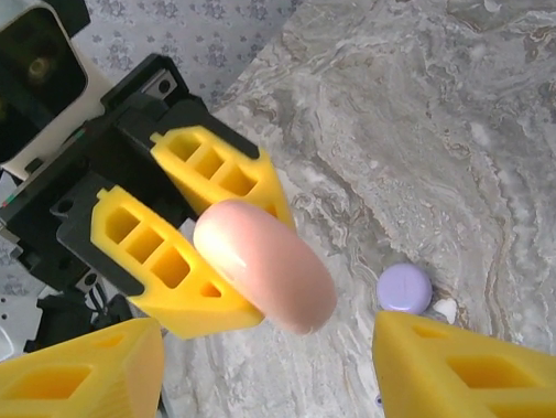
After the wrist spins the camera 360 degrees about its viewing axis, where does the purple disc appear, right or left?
right
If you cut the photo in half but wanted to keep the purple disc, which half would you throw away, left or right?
left
